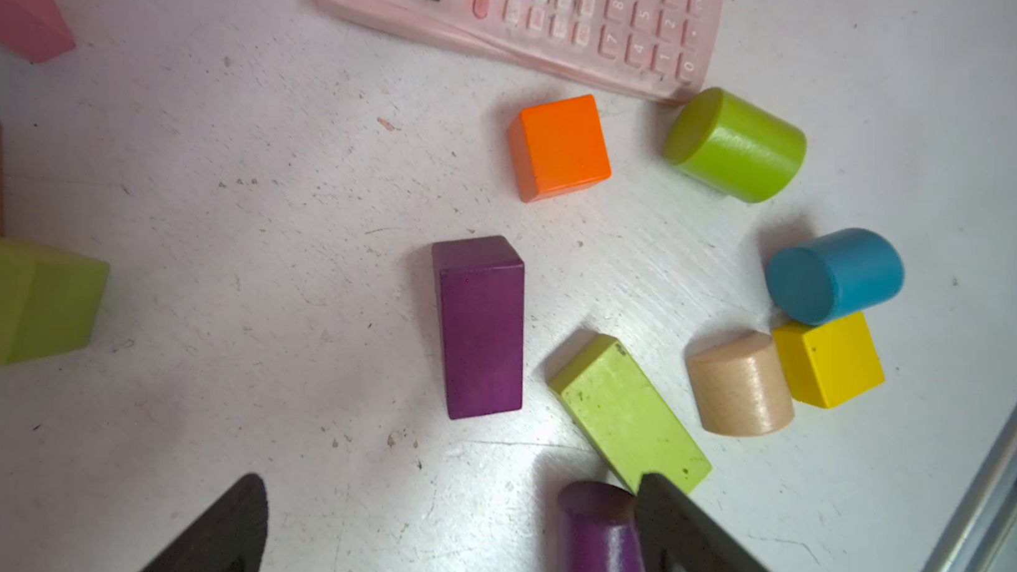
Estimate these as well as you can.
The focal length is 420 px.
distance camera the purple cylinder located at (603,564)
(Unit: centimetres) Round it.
~14 centimetres
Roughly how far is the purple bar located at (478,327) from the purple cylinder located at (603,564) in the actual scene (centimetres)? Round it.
~8 centimetres
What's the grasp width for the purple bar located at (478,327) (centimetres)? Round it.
~3 centimetres
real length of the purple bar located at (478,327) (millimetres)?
~62 millimetres
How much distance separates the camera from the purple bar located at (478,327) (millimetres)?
~145 millimetres
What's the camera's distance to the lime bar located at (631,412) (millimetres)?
~152 millimetres
